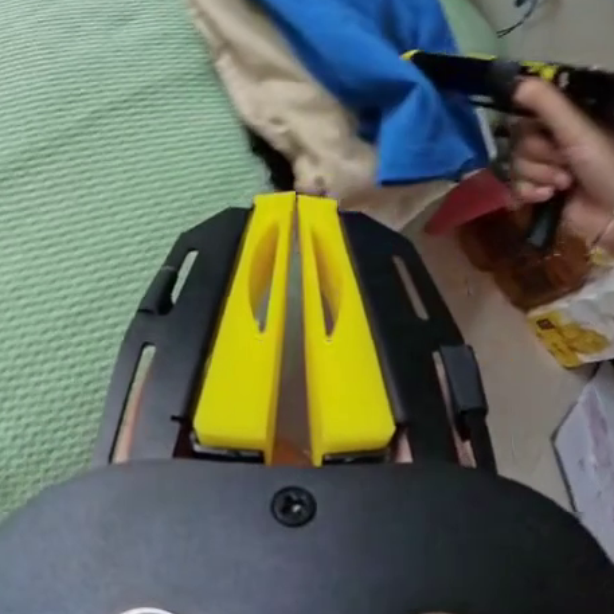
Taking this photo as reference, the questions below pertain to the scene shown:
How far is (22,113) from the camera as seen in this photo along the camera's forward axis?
259 millimetres

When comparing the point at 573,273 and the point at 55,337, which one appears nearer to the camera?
the point at 55,337

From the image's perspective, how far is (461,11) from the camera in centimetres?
63.3

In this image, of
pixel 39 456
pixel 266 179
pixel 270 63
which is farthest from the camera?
pixel 266 179

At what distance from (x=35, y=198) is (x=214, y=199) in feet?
0.528

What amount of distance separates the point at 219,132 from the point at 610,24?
1065 mm

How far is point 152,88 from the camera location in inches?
12.42

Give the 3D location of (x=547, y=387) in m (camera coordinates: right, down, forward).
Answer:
(0.940, 0.362, 1.329)

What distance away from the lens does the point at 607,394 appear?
152.1 centimetres

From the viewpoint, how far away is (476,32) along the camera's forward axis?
2.089 ft

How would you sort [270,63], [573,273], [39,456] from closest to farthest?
[39,456] < [270,63] < [573,273]

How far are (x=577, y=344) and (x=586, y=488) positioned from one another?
64.6 centimetres

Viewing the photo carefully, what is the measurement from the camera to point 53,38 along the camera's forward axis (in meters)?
0.274

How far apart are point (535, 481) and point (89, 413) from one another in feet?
4.813

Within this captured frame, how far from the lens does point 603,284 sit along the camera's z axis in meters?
1.051

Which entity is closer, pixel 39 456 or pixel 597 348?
pixel 39 456

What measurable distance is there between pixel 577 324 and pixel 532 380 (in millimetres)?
268

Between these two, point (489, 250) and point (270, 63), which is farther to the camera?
point (489, 250)

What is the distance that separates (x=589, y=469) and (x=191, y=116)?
189.2 cm

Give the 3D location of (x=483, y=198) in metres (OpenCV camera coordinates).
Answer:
(0.509, -0.293, 0.979)

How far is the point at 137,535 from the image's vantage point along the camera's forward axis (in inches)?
1.97

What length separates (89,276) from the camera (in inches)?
10.44

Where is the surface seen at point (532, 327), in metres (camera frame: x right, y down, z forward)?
(0.889, 0.116, 1.358)
